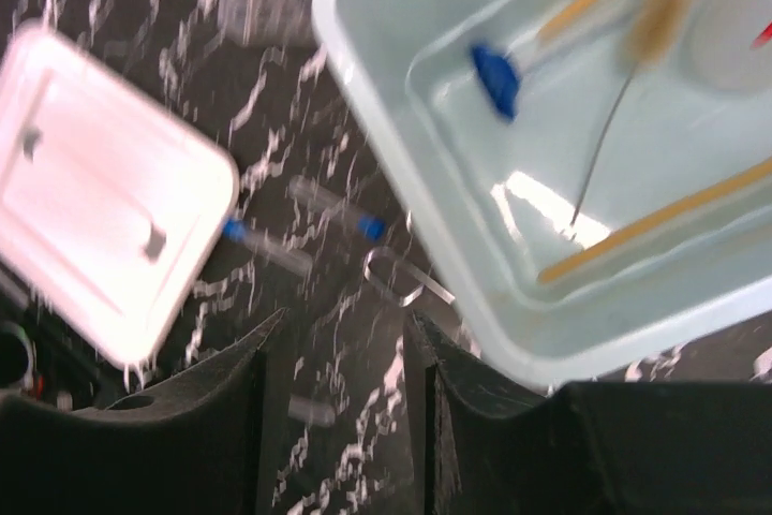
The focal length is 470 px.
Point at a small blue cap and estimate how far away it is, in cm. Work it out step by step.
Position in the image: (495, 72)
Opposite edges: (481, 44), (516, 110)
Apparent size = sqrt((516 - 481)^2 + (110 - 44)^2) = 75 px
Real size ≈ 4.7 cm
Distance = focal length * real size / apparent size = 470 * 4.7 / 75 = 29.5 cm
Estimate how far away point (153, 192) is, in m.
0.415
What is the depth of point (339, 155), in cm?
36.4
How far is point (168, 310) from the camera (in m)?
0.412
